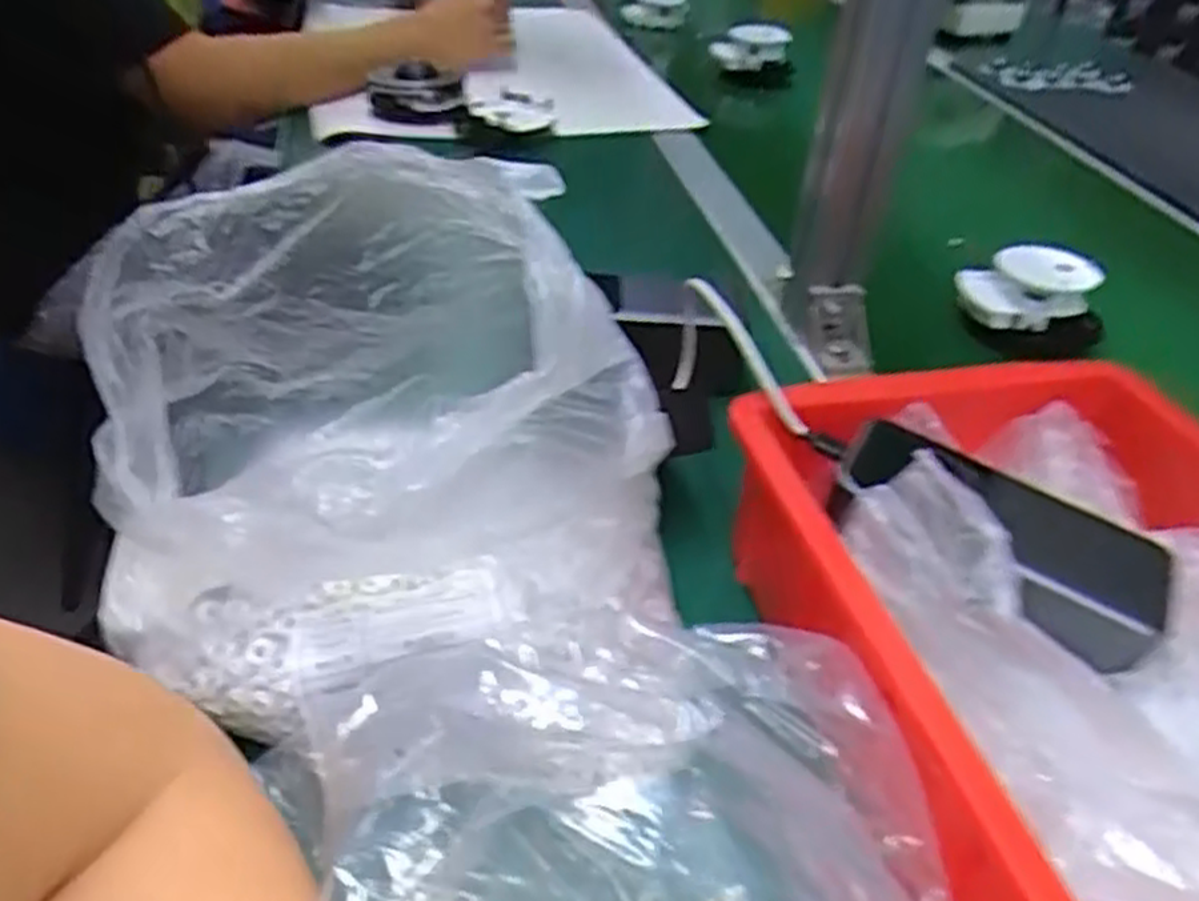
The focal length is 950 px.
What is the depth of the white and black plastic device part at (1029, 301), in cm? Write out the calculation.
Edge pixels: (952, 279), (1105, 279)
Real size ≈ 10.3 cm
Size in the image = 1105 - 952 = 153 px
Distance = focal length × real size / size in the image = 950 × 10.3 / 153 = 64.0 cm
